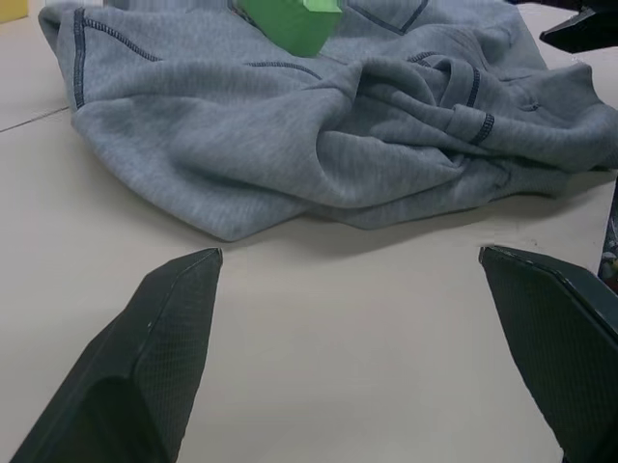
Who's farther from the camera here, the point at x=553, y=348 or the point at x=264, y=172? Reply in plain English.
Probably the point at x=264, y=172.
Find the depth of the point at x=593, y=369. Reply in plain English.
6.2 centimeters.
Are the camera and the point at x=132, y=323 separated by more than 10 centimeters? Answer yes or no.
no
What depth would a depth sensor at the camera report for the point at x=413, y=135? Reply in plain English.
Somewhere near 20.7 centimeters.
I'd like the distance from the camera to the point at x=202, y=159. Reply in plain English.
Looks like 19.7 centimeters.
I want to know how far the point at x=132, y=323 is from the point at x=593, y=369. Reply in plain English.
Close to 7.7 centimeters.
